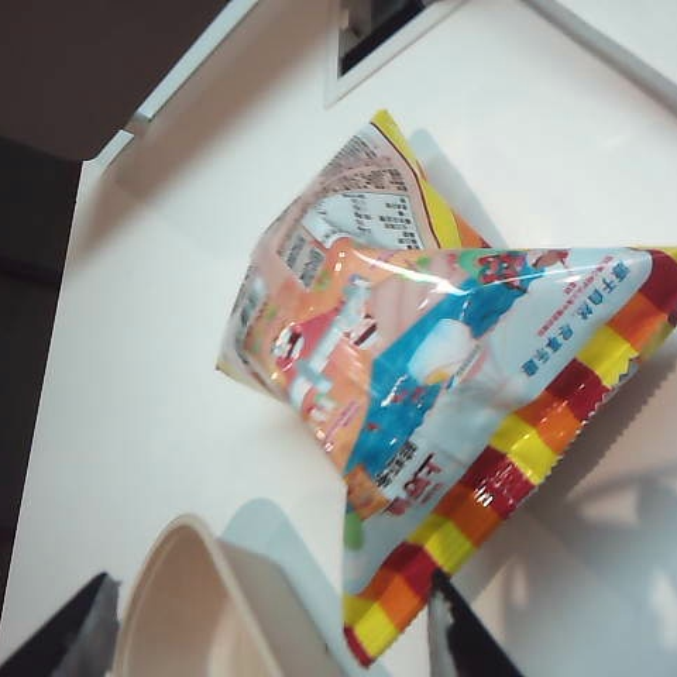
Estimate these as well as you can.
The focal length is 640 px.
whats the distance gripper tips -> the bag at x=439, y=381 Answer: 3.2 in.
